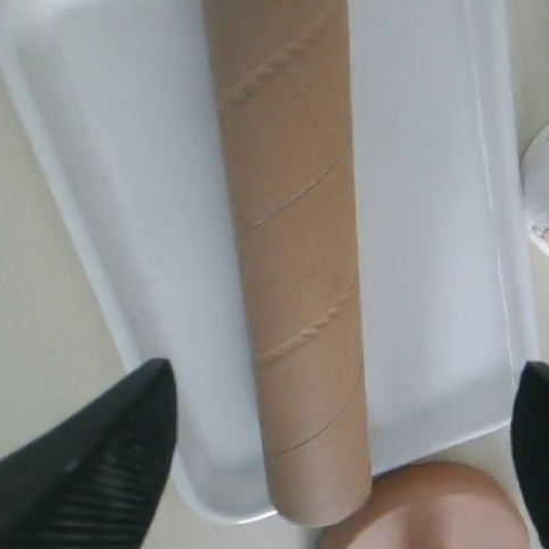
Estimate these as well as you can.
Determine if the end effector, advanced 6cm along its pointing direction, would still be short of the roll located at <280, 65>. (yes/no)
Yes.
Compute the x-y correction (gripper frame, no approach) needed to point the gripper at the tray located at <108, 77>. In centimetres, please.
left by 9, then up by 6
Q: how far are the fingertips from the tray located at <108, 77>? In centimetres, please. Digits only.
17
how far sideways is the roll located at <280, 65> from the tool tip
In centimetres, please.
left by 2
